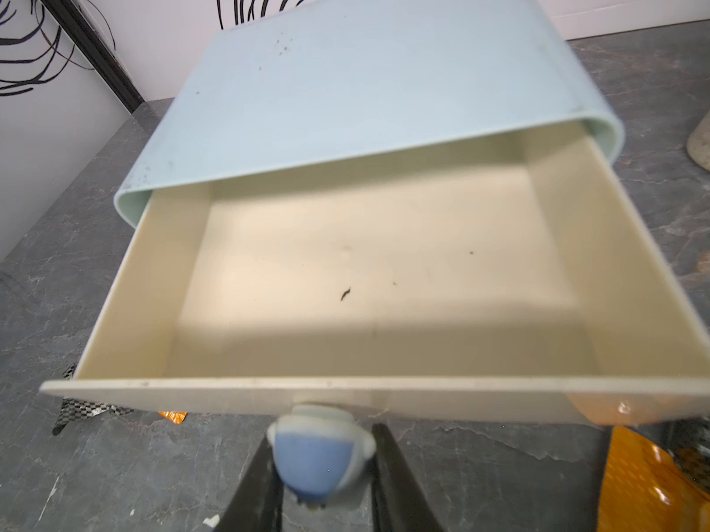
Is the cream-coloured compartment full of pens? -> No, there are no pens in it, just a few small specks.
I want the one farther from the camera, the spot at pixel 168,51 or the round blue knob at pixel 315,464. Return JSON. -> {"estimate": "spot at pixel 168,51"}
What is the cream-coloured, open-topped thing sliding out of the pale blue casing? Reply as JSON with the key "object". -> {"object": "drawer"}
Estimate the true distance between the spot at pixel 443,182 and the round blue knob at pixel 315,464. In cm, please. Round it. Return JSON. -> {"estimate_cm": 12}
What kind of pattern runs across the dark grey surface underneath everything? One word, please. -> Veined
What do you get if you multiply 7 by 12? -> Multiplying 7 by 12 gives 84.
